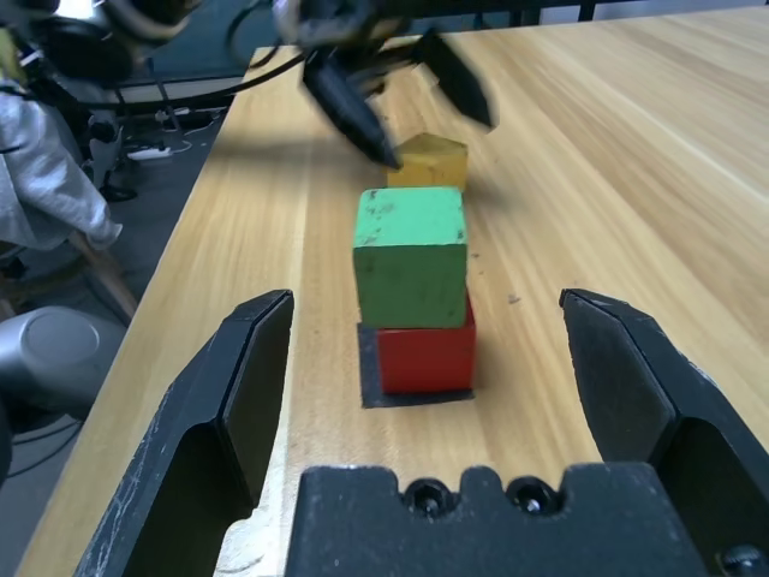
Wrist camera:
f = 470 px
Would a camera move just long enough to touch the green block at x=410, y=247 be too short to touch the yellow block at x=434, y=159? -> Yes.
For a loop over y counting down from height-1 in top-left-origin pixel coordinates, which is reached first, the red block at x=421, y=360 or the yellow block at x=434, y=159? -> The red block.
